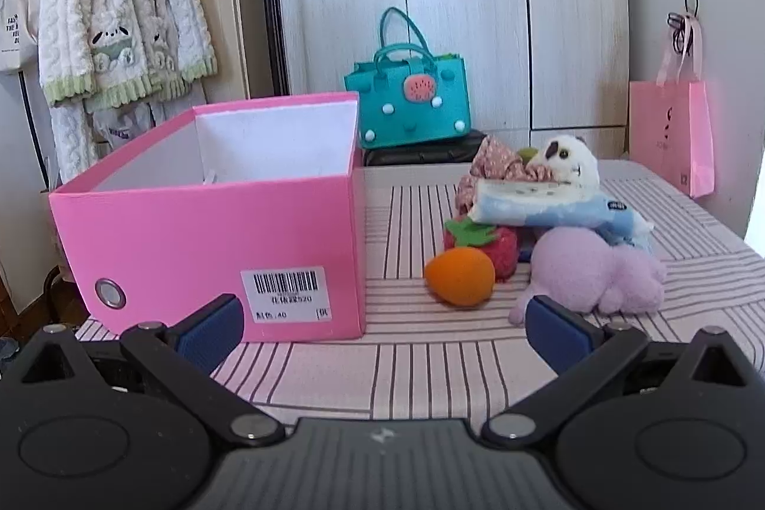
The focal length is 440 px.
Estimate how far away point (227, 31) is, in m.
1.263
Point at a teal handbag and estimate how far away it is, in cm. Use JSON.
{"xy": [412, 99], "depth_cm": 104.7}
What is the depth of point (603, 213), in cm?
30.2
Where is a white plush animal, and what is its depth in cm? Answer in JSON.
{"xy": [569, 158], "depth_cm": 38.8}
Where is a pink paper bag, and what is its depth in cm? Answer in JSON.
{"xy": [670, 126], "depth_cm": 88.4}
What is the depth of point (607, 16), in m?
1.137
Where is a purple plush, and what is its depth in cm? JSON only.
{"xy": [585, 275], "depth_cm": 26.4}
